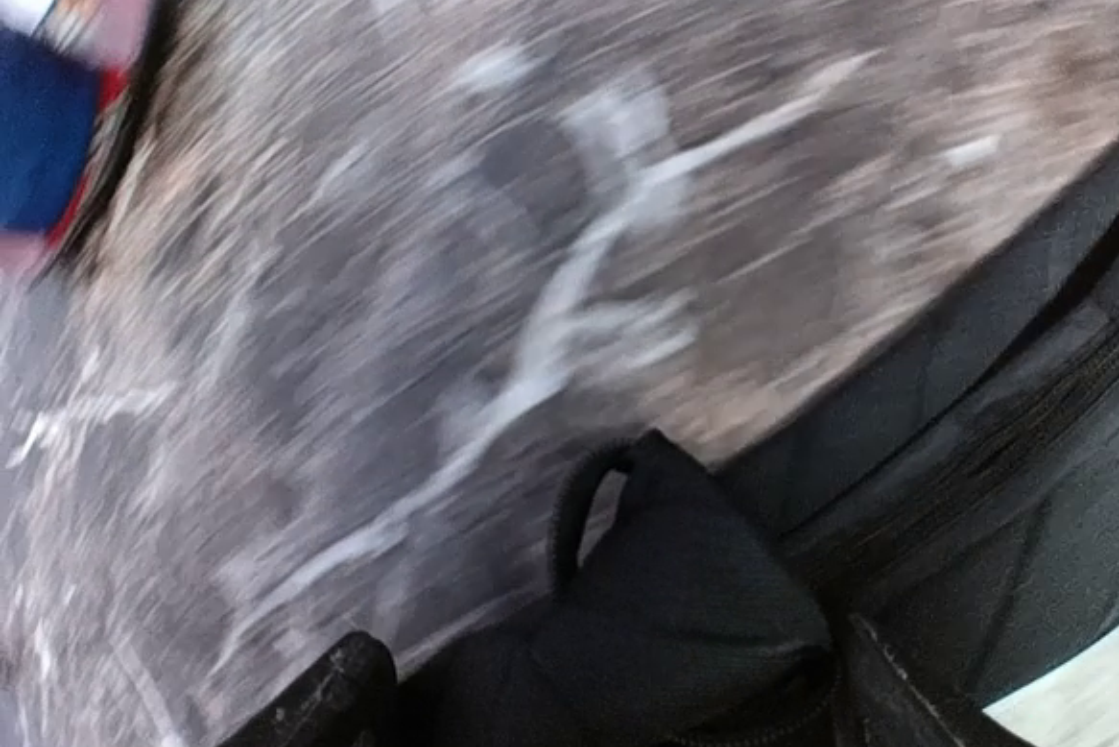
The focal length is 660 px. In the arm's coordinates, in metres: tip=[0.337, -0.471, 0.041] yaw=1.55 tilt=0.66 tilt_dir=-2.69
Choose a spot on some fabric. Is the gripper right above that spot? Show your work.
Fabric: pixel (48, 93)
Where the gripper would land: (629, 650)
Offset right in the picture ≈ -0.202 m
Offset up in the picture ≈ 0.148 m
Picture right, in the arm's axes = (cos(yaw), sin(yaw)) = (cos(1.55), sin(1.55)) = (0.021, 1.000)
Picture up, in the arm's axes = (-sin(yaw), cos(yaw)) = (-1.000, 0.021)
Move = offset right × picture right + offset up × picture up = -0.202 × (0.021, 1.000) + 0.148 × (-1.000, 0.021) = (-0.152, -0.199) m
New position = tip + move = (0.337, -0.471) + (-0.152, -0.199) = (0.185, -0.670) m
Length of the move = √((-0.152)² + (-0.199)²) = 0.250 m
Lined up (within 0.02 m)? 0.250 ≥ 0.02, so no
